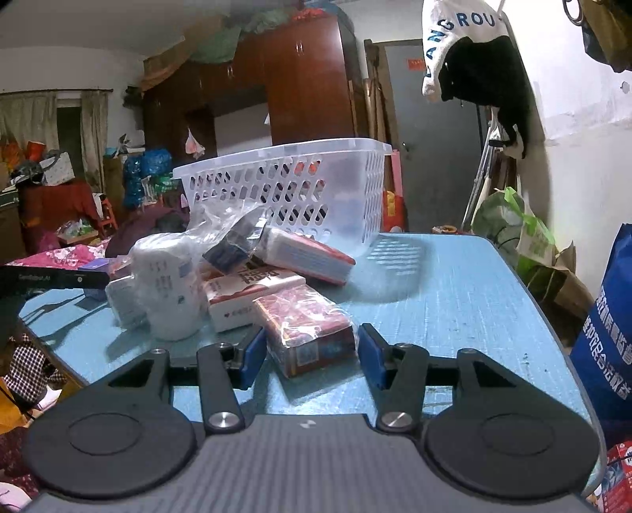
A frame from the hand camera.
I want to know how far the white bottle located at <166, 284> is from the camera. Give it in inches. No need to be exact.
About 7 inches
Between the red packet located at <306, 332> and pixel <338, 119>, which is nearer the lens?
The red packet located at <306, 332>
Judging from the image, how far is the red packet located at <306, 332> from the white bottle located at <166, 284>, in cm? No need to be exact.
About 10 centimetres
